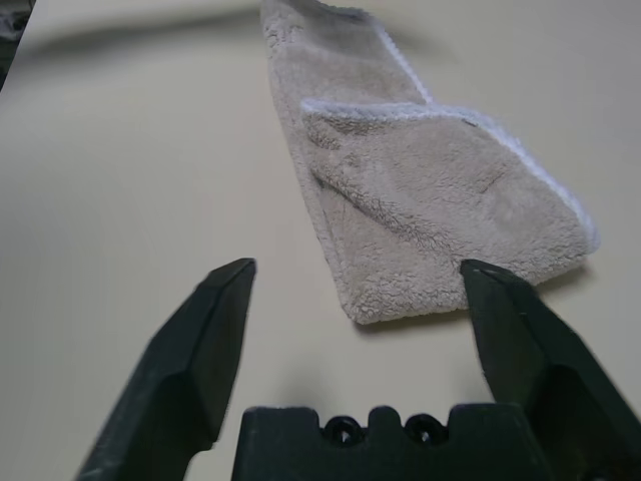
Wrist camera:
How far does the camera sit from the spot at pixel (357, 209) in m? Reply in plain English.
It's about 0.222 m away.
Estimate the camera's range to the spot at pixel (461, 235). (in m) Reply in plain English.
I'd say 0.202 m.
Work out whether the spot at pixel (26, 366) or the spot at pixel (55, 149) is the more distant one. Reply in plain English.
The spot at pixel (55, 149) sits farther back.
